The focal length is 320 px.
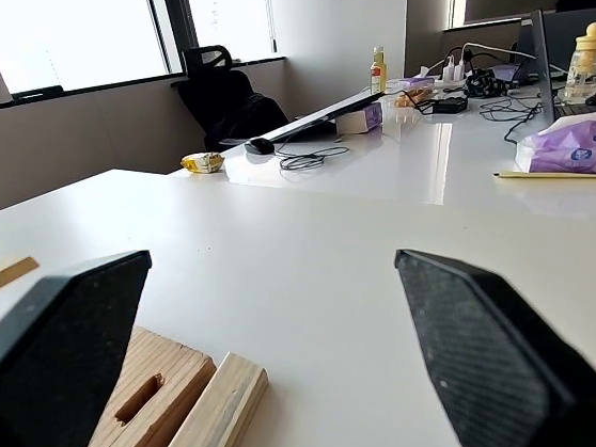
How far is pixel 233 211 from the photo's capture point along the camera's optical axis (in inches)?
22.44

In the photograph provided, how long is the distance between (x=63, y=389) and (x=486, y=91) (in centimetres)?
134.9

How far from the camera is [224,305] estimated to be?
0.339m

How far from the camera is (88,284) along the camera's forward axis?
0.227 feet

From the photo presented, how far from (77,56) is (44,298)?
1.908 meters

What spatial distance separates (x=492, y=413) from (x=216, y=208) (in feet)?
1.853

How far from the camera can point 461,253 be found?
376 mm

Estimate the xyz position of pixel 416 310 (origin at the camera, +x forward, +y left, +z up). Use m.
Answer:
(0.089, -0.032, -0.024)

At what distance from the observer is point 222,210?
1.888 ft

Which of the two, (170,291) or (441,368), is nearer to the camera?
(441,368)

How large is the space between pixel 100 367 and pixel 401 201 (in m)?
0.503

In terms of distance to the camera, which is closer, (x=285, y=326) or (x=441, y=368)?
(x=441, y=368)

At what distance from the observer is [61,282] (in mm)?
66

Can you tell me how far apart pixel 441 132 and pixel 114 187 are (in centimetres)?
82.8

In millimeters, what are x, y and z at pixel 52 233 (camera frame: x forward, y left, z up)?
(573, 449, -18)

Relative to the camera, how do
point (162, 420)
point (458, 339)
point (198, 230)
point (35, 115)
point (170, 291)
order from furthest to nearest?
1. point (35, 115)
2. point (198, 230)
3. point (170, 291)
4. point (162, 420)
5. point (458, 339)

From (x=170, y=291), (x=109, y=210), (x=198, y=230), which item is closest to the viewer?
(x=170, y=291)

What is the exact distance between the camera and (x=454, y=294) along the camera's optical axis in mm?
72

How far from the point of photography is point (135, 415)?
0.216 m

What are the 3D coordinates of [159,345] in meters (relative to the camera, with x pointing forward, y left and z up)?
(0.266, 0.118, -0.104)

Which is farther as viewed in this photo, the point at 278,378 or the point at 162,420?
the point at 278,378

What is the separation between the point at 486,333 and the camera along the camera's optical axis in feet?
0.204

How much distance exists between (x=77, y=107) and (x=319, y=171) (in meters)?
1.239
